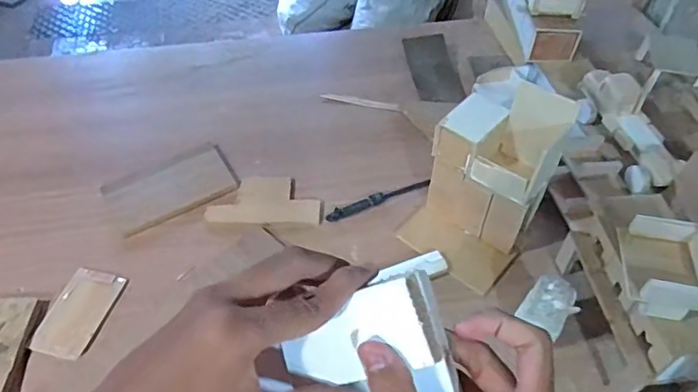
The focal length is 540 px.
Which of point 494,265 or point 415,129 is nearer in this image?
point 494,265

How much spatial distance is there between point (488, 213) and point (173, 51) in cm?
82.0

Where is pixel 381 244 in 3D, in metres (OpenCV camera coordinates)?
(0.055, 0.083, 0.923)

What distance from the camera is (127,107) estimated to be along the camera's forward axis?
3.641 ft

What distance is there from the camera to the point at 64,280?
0.874 m

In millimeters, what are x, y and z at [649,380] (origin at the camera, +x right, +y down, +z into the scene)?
(383, 235, 686)

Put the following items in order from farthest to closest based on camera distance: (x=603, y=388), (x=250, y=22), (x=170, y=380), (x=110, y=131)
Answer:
(x=250, y=22), (x=110, y=131), (x=603, y=388), (x=170, y=380)

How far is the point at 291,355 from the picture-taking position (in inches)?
11.57

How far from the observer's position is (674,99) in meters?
1.138

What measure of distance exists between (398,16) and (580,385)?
5.895 feet

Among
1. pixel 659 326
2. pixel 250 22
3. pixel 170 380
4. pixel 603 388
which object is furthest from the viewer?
pixel 250 22

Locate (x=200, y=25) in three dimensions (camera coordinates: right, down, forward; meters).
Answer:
(-0.725, -0.832, 2.627)

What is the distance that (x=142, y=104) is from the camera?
1.120 m

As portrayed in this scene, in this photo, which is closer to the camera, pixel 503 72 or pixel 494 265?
pixel 494 265

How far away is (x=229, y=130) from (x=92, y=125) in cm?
27.0

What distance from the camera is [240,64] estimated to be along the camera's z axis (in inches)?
49.36

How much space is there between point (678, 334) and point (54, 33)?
2.759m

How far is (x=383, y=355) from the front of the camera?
0.871 feet

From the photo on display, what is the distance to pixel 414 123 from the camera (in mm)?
1099

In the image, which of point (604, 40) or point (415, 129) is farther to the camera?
point (604, 40)

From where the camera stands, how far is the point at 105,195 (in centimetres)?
96.7

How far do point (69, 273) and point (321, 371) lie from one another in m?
0.738

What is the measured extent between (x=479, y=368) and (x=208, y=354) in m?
0.142
